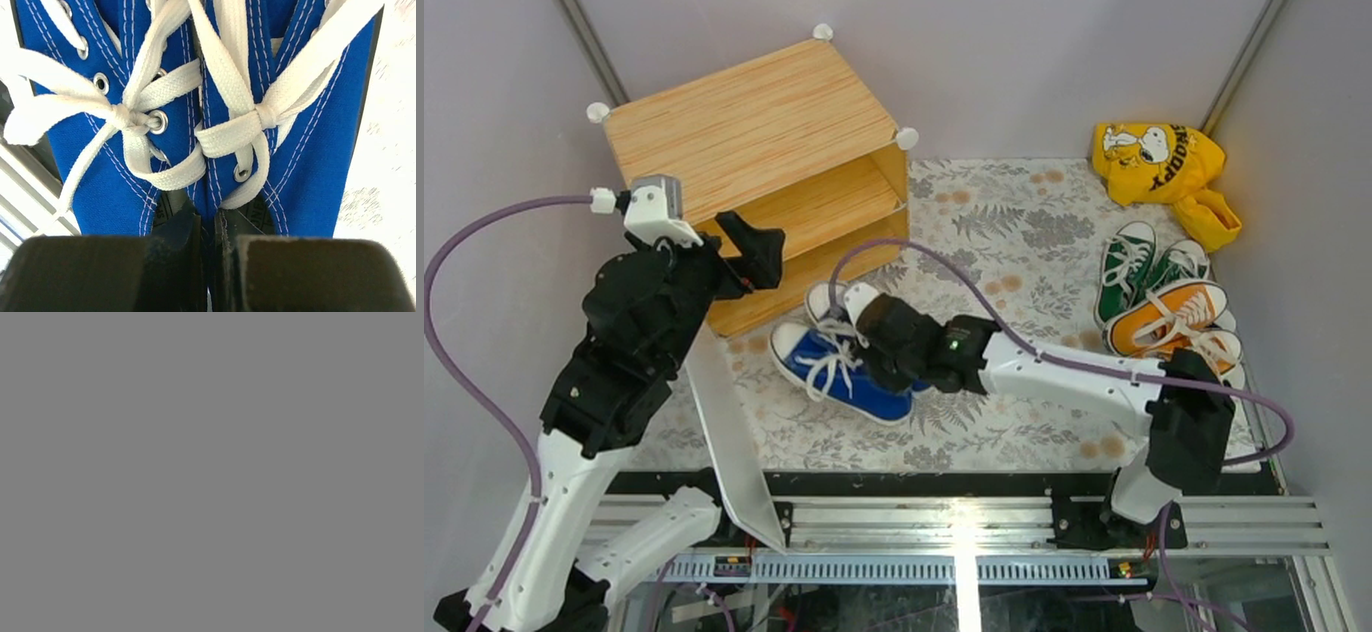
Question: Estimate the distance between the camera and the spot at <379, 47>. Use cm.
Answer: 22.6

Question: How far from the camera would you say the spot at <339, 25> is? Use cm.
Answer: 8.3

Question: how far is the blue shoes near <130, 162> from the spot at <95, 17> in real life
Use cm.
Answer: 5.7

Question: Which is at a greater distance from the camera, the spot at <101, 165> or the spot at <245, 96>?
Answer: spot at <101, 165>

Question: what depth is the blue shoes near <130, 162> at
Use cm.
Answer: 9.8

